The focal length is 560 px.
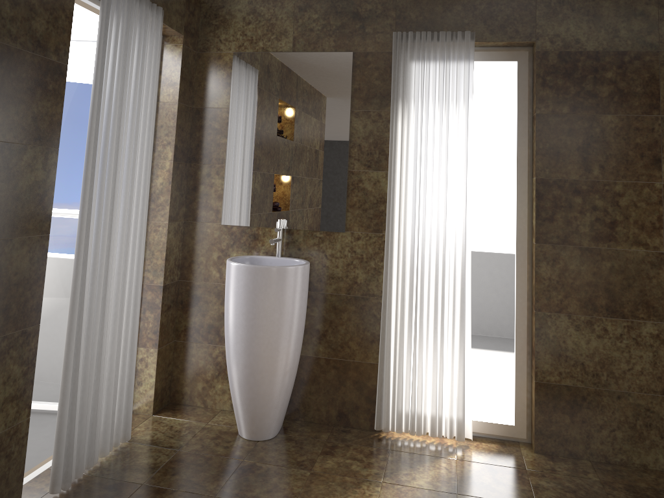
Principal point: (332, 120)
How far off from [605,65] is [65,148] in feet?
10.3

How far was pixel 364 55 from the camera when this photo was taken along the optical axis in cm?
338

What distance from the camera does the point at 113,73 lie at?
2639mm

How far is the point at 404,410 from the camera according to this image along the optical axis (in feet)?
9.94

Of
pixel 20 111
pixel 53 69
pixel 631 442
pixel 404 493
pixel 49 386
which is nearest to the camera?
pixel 20 111

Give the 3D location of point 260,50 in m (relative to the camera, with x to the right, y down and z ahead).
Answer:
(-0.45, -0.44, 3.52)

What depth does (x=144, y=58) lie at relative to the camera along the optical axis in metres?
2.91

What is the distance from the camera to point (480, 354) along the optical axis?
478 centimetres

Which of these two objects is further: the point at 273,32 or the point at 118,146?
the point at 273,32

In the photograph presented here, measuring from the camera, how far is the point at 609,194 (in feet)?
9.84

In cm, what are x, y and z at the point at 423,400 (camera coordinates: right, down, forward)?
(50, 153, 305)

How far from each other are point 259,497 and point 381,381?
0.91 meters

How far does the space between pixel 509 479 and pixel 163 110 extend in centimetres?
265

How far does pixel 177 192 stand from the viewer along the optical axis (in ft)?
11.1

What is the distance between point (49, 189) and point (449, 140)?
6.71 feet

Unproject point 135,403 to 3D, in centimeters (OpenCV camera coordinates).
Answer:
(-112, 161, 318)

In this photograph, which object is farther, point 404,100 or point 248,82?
point 248,82

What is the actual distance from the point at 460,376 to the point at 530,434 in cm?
52

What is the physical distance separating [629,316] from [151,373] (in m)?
2.62

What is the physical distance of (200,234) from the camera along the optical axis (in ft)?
11.3

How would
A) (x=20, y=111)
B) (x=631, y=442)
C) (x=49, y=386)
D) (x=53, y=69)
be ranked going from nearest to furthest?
1. (x=20, y=111)
2. (x=53, y=69)
3. (x=631, y=442)
4. (x=49, y=386)

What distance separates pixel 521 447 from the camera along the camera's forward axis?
9.75 ft

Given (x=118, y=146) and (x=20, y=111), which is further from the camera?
(x=118, y=146)
